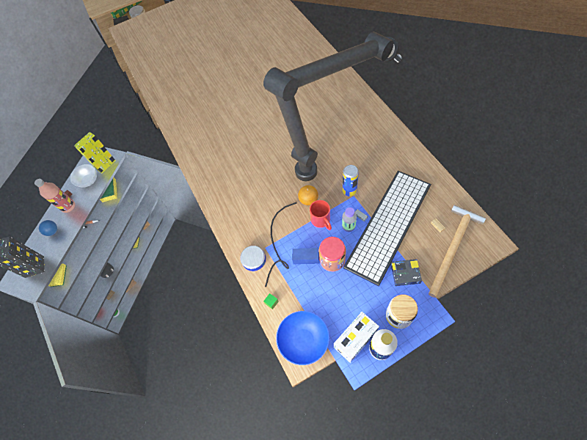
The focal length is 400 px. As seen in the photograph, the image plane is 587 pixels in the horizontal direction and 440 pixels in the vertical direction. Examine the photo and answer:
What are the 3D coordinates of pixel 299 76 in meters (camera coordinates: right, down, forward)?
(0.015, -0.386, 1.079)

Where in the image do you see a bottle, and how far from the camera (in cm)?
(383, 344), 108.9 cm

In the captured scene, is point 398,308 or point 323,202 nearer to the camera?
point 398,308

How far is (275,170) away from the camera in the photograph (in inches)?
61.10

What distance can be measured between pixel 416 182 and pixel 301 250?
49.3cm

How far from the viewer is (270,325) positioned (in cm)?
128.4

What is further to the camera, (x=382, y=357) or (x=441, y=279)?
(x=441, y=279)

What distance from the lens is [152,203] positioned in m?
2.18

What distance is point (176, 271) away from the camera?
229.1 centimetres

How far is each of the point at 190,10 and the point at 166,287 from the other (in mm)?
1470

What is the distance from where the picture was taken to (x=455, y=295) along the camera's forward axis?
6.847ft

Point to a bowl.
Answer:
[302, 338]

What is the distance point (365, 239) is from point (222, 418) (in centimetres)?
119.7

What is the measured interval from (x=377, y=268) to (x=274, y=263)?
34.6 centimetres

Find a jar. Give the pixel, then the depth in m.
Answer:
[332,254], 1.258 m

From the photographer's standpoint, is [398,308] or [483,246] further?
[483,246]

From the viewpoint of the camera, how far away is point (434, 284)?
1271mm

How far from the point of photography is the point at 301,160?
1411 mm

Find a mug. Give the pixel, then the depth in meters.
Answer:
(320,211), 1.447 meters

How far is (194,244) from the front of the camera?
235.8 cm

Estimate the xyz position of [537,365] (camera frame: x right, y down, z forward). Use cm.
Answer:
(115.7, 69.1, 190.5)
